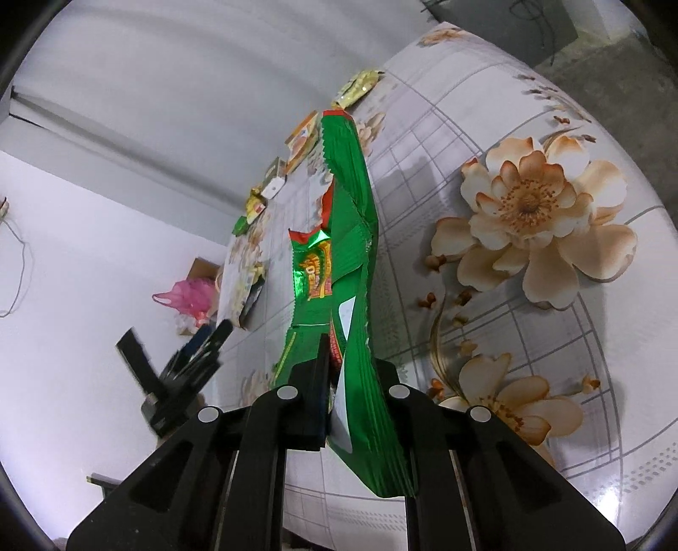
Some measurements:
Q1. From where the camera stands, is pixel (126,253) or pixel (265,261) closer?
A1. Pixel (265,261).

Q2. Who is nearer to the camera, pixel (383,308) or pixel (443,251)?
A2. Pixel (443,251).

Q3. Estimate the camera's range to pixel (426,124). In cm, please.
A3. 20.4 cm.

